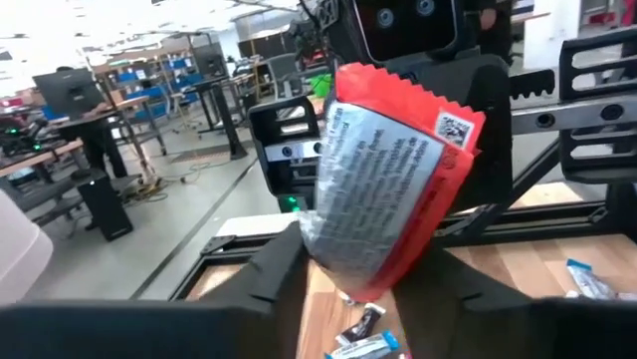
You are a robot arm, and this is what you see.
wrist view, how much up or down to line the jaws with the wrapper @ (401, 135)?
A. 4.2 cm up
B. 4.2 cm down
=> A
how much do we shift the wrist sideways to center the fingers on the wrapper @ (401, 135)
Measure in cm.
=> 0.7 cm right
